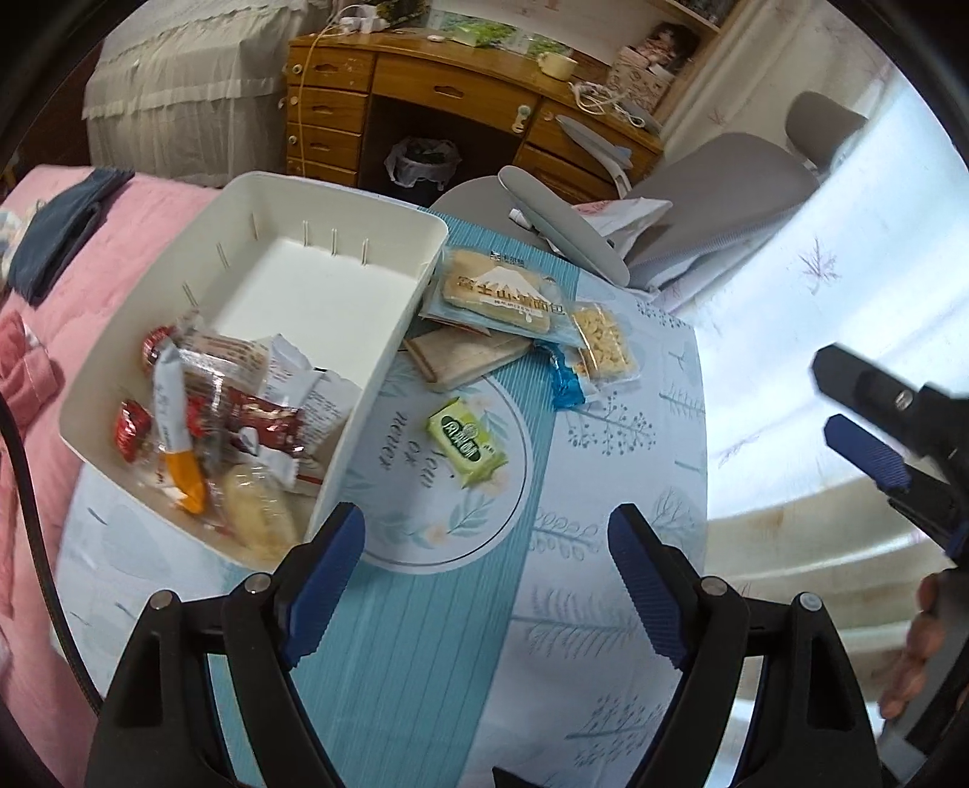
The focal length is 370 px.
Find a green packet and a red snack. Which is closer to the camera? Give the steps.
Green packet: pixel (459, 433), depth ≈ 30.5 cm
Red snack: pixel (277, 425), depth ≈ 20.9 cm
Comparison: 20.9 < 30.5
Answer: red snack
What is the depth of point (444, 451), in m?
0.31
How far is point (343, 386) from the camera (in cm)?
25.8
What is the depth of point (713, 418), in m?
0.42
